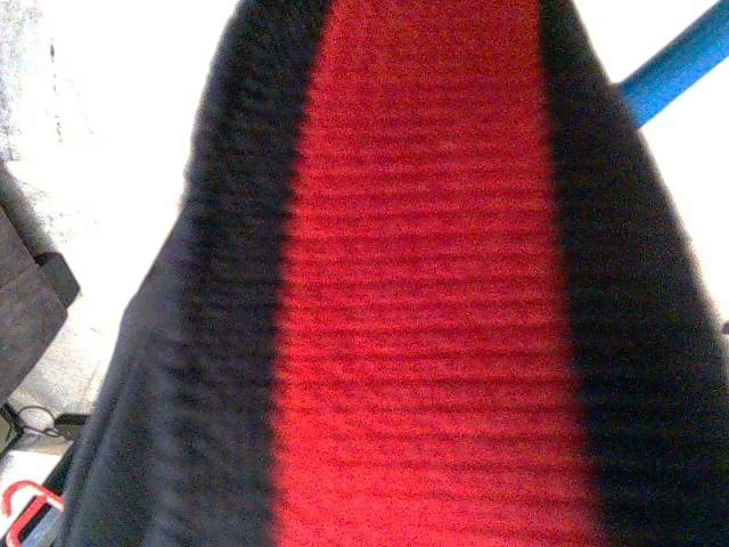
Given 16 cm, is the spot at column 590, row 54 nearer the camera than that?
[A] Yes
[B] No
[A]
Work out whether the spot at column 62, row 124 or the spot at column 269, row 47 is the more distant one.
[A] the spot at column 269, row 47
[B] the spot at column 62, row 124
[B]
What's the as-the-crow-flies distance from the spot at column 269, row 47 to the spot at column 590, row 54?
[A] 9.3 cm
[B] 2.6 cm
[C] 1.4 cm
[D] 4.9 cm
[D]
